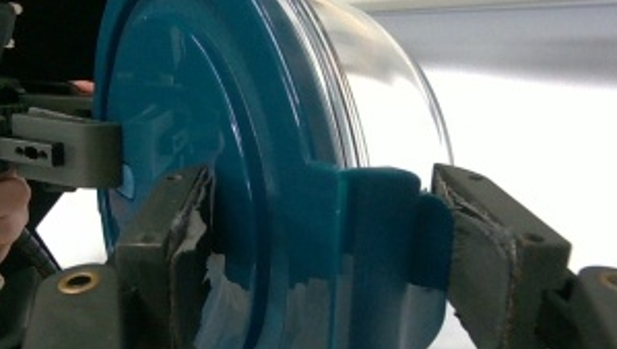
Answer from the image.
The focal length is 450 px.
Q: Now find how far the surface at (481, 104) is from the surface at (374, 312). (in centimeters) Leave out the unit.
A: 18.9
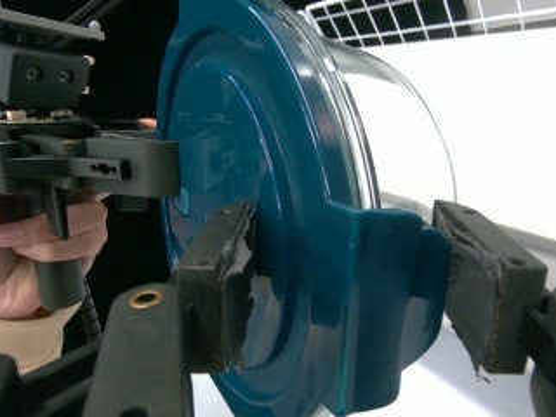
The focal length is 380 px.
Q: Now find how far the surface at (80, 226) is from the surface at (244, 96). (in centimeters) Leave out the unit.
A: 16.8
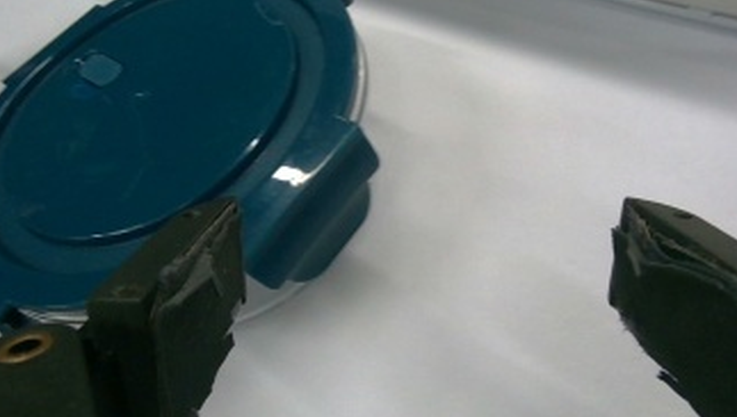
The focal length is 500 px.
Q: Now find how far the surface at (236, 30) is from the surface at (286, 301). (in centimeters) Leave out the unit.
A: 10.2
